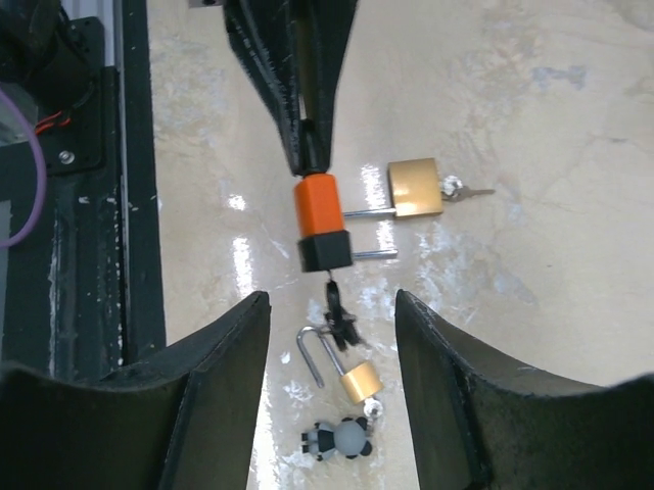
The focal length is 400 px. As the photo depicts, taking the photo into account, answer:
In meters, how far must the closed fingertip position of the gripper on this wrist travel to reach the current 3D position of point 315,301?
0.223

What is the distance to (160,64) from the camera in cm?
45.5

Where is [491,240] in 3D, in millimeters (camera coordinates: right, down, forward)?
(146, -10, 375)

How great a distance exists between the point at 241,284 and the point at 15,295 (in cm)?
21.8

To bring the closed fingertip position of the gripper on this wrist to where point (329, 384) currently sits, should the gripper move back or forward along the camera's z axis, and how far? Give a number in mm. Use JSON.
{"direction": "forward", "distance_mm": 199}

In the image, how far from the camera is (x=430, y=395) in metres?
0.093

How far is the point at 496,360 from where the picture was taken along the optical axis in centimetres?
8.2

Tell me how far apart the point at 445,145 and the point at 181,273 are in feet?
0.949

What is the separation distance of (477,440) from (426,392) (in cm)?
3.4

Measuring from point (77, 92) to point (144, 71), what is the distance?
0.245 feet

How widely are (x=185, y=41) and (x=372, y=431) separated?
46.3 cm

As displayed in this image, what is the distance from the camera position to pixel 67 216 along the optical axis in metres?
0.402

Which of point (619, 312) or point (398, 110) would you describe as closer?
point (619, 312)

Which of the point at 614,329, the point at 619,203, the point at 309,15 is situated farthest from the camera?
the point at 619,203

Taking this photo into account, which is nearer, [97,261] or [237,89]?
[97,261]

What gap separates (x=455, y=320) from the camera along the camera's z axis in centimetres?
35.7

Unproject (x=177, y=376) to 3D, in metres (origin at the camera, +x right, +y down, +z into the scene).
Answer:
(-0.028, 0.022, 0.071)

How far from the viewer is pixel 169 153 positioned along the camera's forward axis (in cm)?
42.2

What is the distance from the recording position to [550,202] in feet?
1.254

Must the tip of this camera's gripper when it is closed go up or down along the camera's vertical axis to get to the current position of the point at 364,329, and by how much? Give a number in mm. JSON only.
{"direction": "down", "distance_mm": 52}

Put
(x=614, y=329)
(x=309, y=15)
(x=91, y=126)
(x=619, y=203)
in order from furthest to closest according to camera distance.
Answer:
(x=91, y=126) → (x=619, y=203) → (x=614, y=329) → (x=309, y=15)

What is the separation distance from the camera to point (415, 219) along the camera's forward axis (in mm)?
385

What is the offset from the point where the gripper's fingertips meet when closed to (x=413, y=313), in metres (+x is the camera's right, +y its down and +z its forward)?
(0.024, 0.000, -0.033)

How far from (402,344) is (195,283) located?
29.4cm

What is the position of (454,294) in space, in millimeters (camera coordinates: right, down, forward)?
(108, 39, 364)

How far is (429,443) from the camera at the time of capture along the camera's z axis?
95mm

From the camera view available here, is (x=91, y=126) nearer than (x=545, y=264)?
No
